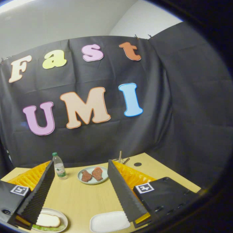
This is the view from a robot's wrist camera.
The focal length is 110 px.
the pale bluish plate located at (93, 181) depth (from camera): 55 centimetres.
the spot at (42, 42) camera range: 76 centimetres.
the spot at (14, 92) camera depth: 68 centimetres.
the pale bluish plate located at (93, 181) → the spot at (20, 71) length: 131 centimetres.
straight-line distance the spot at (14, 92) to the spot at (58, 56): 60 centimetres.
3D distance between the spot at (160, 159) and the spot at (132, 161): 43 centimetres.
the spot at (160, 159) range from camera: 103 centimetres.
